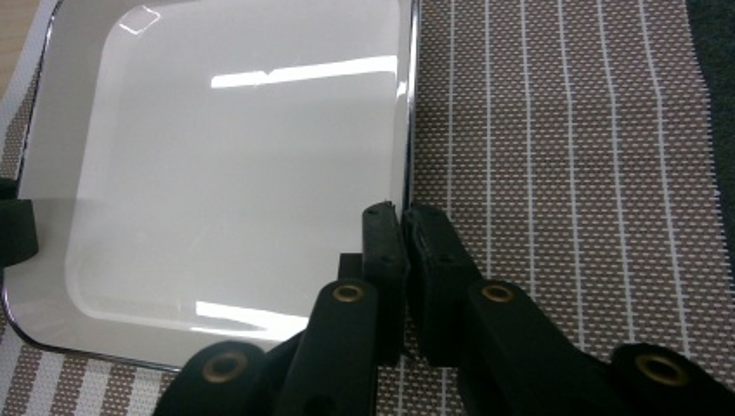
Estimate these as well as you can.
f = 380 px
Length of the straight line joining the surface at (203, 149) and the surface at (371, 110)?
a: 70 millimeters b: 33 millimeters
a: 70 millimeters
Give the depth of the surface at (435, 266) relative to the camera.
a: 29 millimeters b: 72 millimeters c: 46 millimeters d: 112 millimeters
b: 72 millimeters
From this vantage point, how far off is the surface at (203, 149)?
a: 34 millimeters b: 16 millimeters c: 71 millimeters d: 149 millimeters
d: 149 millimeters
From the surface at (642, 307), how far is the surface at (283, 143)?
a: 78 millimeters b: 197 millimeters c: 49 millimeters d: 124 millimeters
d: 124 millimeters
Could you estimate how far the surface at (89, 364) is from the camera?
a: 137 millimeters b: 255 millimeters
a: 137 millimeters
